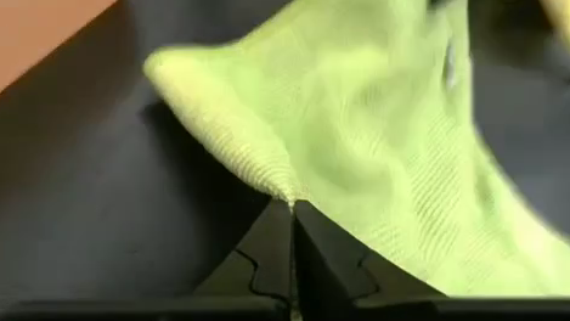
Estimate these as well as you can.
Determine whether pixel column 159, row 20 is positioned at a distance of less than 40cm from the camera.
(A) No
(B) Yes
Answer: (B) Yes
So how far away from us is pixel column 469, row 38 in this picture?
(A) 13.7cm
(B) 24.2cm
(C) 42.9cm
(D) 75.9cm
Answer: (B) 24.2cm
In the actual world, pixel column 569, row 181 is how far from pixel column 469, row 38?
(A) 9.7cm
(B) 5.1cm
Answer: (A) 9.7cm
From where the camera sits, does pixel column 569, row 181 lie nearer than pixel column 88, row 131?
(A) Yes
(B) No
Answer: (B) No
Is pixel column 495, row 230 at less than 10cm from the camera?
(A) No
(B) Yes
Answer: (A) No
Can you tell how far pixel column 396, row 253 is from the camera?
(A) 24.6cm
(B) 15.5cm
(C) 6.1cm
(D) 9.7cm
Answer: (B) 15.5cm
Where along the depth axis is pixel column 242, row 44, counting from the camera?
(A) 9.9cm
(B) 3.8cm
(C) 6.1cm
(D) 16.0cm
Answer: (D) 16.0cm
